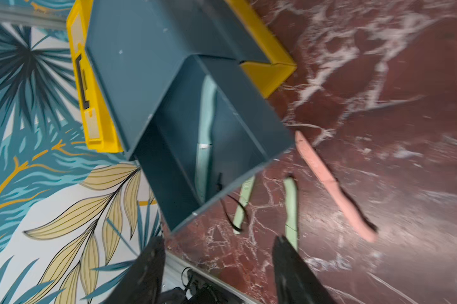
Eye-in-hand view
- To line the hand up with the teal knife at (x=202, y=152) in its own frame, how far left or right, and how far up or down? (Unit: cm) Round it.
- Left by 2 cm, down by 7 cm.
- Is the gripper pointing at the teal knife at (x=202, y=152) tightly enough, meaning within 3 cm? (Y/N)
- N.
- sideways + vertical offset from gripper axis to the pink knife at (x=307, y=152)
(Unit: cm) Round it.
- Right by 14 cm, down by 10 cm.
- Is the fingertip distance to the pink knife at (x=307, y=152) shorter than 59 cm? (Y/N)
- Y.
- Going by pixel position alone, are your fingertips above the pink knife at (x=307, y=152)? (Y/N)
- N.
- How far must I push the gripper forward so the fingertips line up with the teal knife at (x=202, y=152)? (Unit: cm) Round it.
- Roughly 17 cm.
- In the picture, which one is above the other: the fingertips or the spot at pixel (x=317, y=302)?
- The fingertips.
